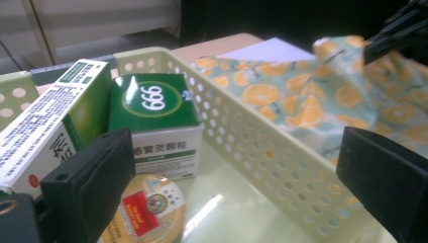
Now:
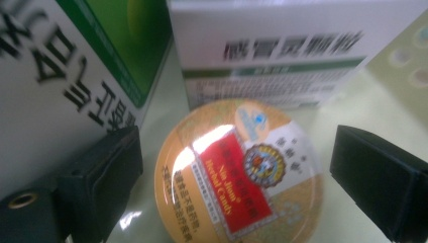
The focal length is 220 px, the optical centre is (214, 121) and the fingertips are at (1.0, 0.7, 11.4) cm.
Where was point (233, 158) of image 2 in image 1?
[141, 202]
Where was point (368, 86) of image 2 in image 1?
[222, 163]
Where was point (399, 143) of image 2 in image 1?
[237, 191]
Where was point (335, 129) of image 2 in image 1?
[204, 186]
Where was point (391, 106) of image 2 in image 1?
[233, 172]
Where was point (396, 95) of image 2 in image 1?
[235, 166]
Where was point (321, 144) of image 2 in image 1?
[195, 194]
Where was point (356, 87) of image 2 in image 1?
[215, 164]
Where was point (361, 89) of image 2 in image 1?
[218, 165]
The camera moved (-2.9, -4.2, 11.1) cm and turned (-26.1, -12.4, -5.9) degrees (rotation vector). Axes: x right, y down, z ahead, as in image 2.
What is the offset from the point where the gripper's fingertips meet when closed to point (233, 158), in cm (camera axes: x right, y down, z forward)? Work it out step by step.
Same point in image 1: (141, 202)
Lens distortion: small
Corrected for the turn = (141, 202) rotated by (26.1, 12.4, 5.9) degrees = (192, 92)
Shift in y = 92 − 158 = -66 px
Pixels from centre = 92 − 121 = -29 px
Depth = (focal length × move down − pixels from centre × move ahead) ÷ shift = (220 × (-4.2) − (-29) × 11.1) ÷ (-66) = (-924 − (-321.9)) ÷ (-66) = -602.1 ÷ (-66) = 9.1 cm
Right of the camera = (x − centre x) × depth ÷ focal length = (233 − 214) × 9.1 ÷ 220 = 0.8 cm
Down from the camera = (y − centre y) × depth ÷ focal length = (158 − 121) × 9.1 ÷ 220 = 1.5 cm
From the fingertips = (right, down, depth) − fingertips = (0.8, 1.5, 9.1) − (1.0, 0.7, 11.4) = (-0.2, 0.8, -2.3) cm
If I closed now, would that point be between the fingertips? yes
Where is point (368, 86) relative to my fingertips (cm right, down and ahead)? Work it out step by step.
Same point in image 1: (222, 163)
Lens distortion: small
Corrected for the turn = (222, 163) rotated by (26.1, 12.4, 5.9) degrees = (273, 64)
Shift in x = 273 − 368 = -95 px
Pixels from centre = 273 − 214 = 59 px
Depth = (focal length × move right − pixels from centre × move ahead) ÷ shift = (220 × (-2.9) − 59 × 11.1) ÷ (-95) = (-638 − 654.9) ÷ (-95) = -1292.9 ÷ (-95) = 13.6 cm
Right of the camera ≈ 9.7 cm
Down from the camera ≈ -2.2 cm
From the fingertips = (right, down, depth) − fingertips = (9.7, -2.2, 13.6) − (1.0, 0.7, 11.4) = (8.7, -2.9, 2.2) cm
If I closed now, would that point be between the fingertips? no
